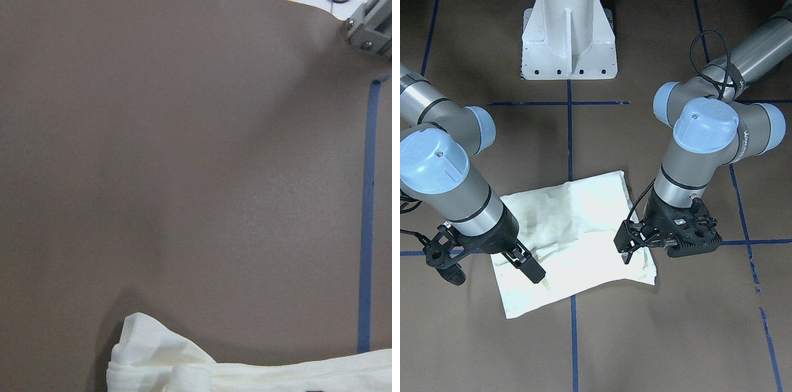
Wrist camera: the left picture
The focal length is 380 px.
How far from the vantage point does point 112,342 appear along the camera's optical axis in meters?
0.238

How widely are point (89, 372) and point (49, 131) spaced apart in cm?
16.6

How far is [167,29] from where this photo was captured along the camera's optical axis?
326 millimetres

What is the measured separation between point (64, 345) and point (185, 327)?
0.254 ft

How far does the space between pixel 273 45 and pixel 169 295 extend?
9.48 inches

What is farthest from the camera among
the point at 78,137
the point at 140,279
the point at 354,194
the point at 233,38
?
the point at 233,38

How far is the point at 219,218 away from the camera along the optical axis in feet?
0.928

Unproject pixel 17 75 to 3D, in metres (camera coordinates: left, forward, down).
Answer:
(0.134, 0.279, -0.091)

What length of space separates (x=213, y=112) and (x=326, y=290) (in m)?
0.162

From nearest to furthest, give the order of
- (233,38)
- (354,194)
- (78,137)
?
(78,137), (354,194), (233,38)

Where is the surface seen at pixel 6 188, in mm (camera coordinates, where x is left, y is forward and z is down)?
(128, 251, -5)

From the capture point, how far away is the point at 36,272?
23.9cm

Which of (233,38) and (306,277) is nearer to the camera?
(306,277)

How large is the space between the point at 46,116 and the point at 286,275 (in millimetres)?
211

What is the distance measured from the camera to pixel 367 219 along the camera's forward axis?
315 mm

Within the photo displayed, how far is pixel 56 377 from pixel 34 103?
0.620 feet

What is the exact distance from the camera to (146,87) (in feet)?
0.993

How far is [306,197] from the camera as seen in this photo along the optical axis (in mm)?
307

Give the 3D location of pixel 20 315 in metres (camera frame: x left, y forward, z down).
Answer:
(0.109, 0.229, 0.074)

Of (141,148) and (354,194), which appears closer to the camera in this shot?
(141,148)

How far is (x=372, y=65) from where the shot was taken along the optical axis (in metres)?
0.371

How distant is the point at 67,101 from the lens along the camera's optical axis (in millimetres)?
282
